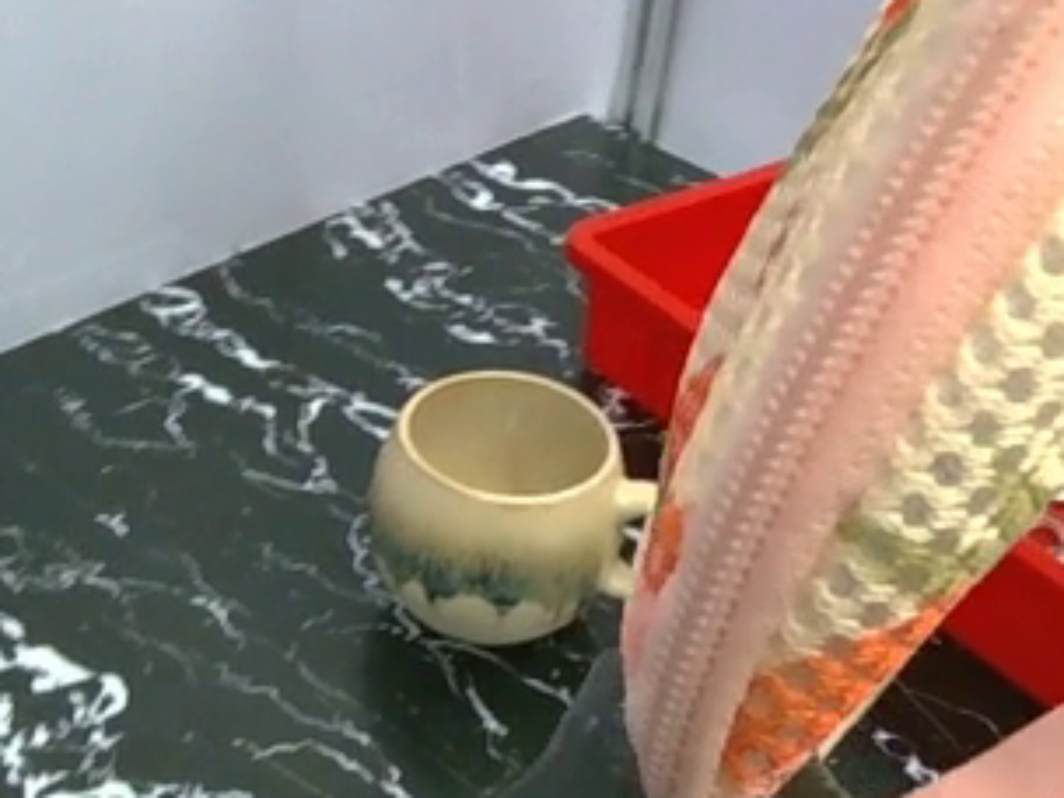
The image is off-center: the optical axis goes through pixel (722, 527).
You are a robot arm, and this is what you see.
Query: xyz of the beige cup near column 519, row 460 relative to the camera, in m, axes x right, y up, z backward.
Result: (-0.085, 0.028, -0.575)
